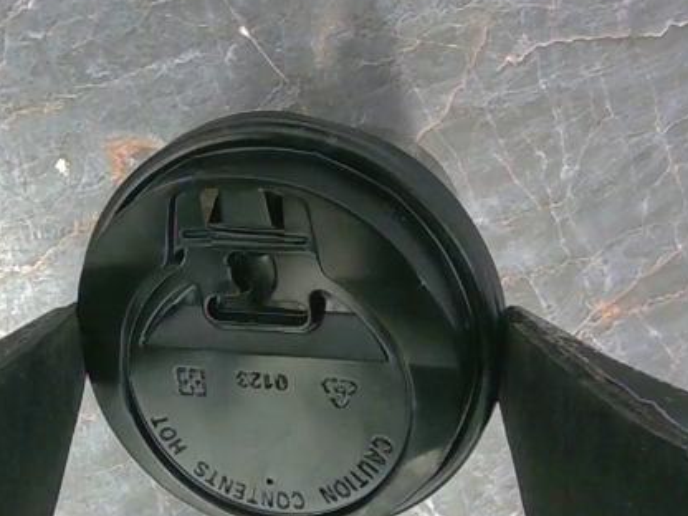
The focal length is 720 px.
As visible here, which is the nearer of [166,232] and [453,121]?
[166,232]

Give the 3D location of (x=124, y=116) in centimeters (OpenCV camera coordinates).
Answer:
(-7.1, -4.5, 22.4)

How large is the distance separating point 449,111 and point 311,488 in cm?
14.2

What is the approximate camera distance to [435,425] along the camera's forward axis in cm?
13.8

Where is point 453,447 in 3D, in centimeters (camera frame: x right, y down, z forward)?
(2.1, 3.7, 14.2)

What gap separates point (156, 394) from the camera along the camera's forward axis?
14.4 centimetres

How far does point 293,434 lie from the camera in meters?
0.142

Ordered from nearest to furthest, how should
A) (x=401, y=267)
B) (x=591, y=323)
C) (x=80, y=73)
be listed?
(x=401, y=267) → (x=80, y=73) → (x=591, y=323)

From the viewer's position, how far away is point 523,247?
259 millimetres

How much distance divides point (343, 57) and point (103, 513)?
18.5 centimetres

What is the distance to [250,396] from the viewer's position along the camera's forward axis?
0.465ft

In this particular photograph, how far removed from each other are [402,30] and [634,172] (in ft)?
0.320

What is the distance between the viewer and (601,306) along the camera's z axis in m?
0.270

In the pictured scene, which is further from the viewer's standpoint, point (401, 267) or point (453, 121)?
point (453, 121)

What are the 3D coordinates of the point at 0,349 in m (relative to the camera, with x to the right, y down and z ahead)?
(-0.057, 0.015, 0.114)

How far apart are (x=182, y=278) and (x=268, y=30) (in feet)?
0.381

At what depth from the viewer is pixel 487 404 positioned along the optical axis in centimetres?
14.1

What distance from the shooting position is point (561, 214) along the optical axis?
10.16 inches

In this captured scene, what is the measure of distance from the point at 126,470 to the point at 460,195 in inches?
6.10

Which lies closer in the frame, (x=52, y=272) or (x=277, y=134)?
(x=277, y=134)

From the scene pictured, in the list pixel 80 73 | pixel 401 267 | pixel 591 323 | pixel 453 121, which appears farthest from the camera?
pixel 591 323

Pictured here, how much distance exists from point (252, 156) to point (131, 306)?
0.039m

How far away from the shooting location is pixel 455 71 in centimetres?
23.8
